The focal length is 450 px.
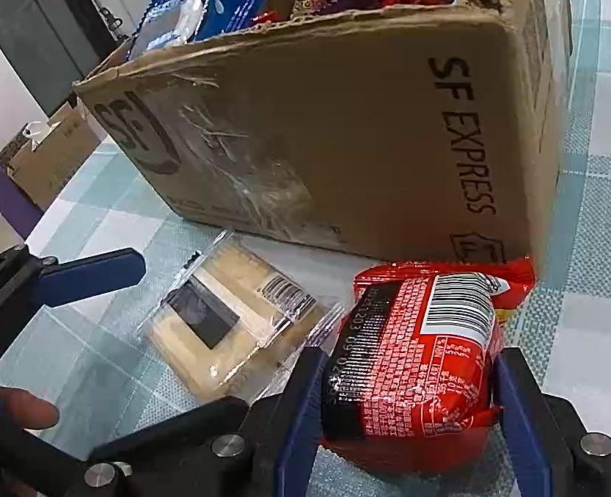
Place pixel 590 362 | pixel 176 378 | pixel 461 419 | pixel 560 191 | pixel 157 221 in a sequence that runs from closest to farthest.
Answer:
pixel 461 419, pixel 590 362, pixel 560 191, pixel 176 378, pixel 157 221

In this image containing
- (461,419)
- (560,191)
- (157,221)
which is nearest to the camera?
(461,419)

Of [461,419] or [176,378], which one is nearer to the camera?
[461,419]

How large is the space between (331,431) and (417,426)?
2.3cm

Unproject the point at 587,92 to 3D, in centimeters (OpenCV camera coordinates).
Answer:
(14.4, -8.4, 19.2)

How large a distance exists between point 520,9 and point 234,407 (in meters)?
0.13

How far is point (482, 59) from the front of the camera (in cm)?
8.2

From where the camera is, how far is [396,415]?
0.10 meters

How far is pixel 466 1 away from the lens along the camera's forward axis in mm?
78

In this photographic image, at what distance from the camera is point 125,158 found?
1.184ft

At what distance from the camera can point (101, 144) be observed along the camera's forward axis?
0.42 metres

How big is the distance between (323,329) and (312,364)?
0.06 m

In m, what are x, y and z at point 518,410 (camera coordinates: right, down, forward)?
(0.043, 0.034, 0.081)

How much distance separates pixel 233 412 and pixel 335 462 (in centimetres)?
3.8

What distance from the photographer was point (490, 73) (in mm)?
84

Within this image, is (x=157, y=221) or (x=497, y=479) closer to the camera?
(x=497, y=479)

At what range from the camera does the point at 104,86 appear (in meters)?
0.17

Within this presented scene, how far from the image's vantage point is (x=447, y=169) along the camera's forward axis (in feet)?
0.38

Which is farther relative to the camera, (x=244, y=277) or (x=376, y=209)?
(x=244, y=277)

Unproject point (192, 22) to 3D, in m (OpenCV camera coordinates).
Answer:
(-0.052, -0.093, 0.168)

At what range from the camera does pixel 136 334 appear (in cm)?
21.4

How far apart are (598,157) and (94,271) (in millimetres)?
235

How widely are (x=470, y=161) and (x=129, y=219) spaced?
0.24 meters
